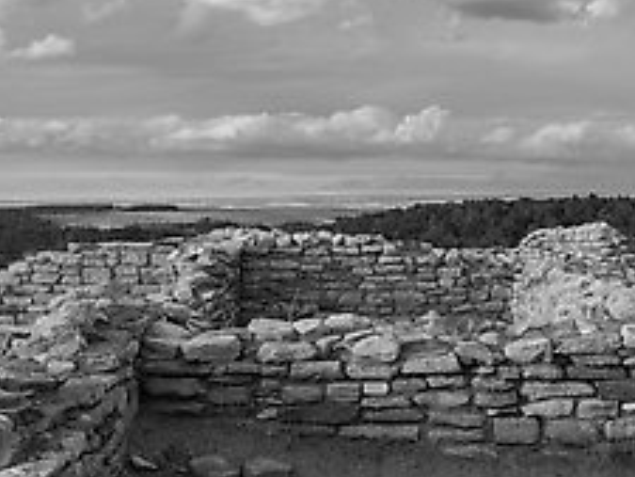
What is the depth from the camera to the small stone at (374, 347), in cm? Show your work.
Edges: (349, 347), (401, 350)
True size across the view ≈ 34.9 cm
Size in pixels = sqrt((401 - 349)^2 + (350 - 347)^2) = 52 px
Focal length ≈ 1120 px
Depth = focal length * true size / size in pixels = 1120 * 34.9 / 52 = 751.7 cm
